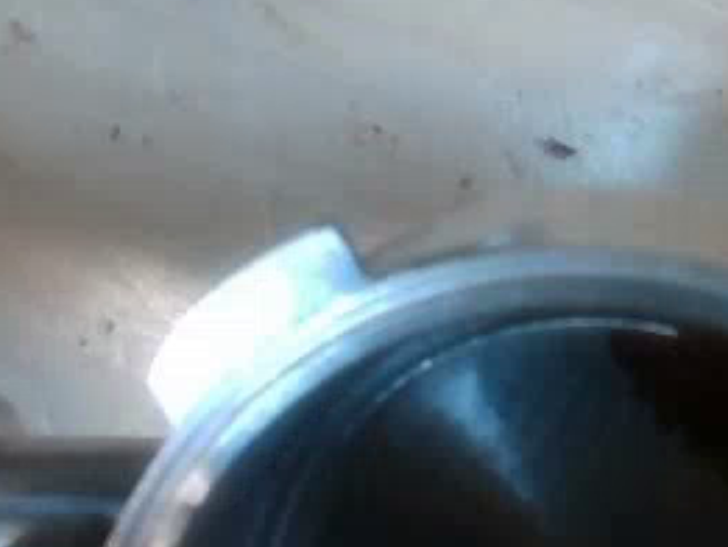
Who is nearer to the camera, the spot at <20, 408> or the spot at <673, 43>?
The spot at <673, 43>.

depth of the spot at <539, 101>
8.9 inches.

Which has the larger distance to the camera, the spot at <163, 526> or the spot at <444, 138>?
The spot at <444, 138>.

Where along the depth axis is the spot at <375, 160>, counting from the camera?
9.2 inches.

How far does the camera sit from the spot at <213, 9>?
9.4 inches.

